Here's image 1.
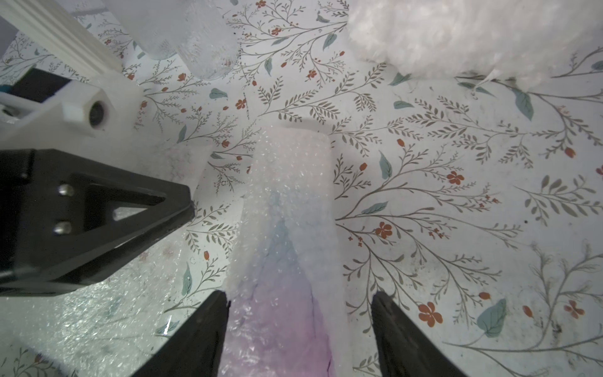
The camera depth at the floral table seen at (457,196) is 21.5 cm.
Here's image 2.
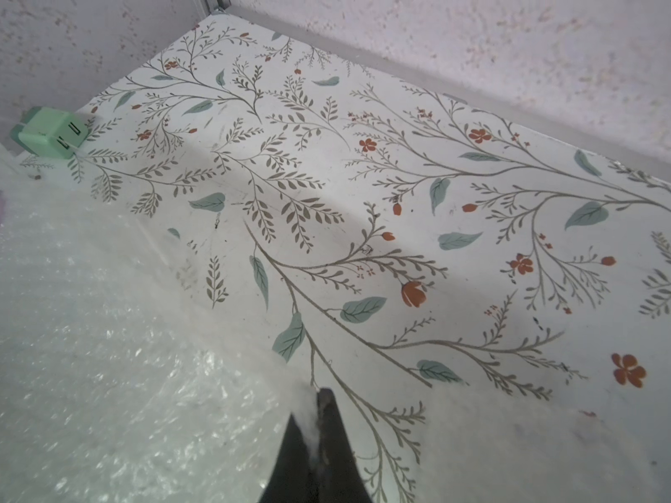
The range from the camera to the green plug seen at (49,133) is 24.0 cm.
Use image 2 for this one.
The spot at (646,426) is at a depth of 15.9 cm.
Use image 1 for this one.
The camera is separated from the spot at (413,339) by 6.7 cm.
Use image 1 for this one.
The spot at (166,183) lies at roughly 15.6 cm from the camera.
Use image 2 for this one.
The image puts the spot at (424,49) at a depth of 29.5 cm.
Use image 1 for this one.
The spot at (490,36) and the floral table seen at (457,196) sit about 13.1 cm from each other.
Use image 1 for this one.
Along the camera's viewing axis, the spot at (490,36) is 14.5 cm out.
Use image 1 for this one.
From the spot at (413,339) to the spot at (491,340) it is 18.3 cm.
